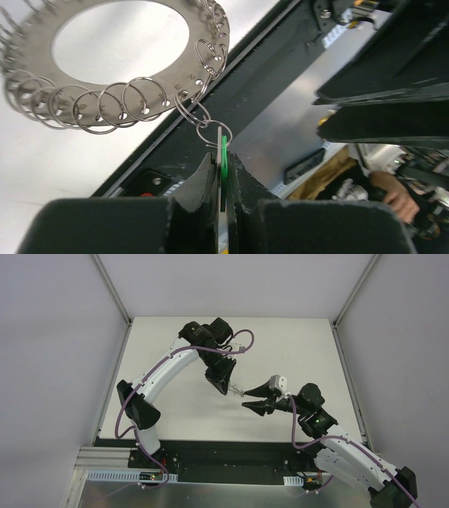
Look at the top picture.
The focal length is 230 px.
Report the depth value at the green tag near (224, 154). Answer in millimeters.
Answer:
The depth is 124 mm.
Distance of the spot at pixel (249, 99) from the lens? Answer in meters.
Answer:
Estimated at 0.453 m.
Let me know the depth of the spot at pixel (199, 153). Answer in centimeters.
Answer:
Approximately 47.3 cm.
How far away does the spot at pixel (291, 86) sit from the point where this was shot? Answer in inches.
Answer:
19.2 in or so.
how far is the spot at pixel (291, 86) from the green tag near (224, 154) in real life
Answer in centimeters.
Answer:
40.1 cm
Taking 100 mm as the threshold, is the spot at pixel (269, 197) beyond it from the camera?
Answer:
no
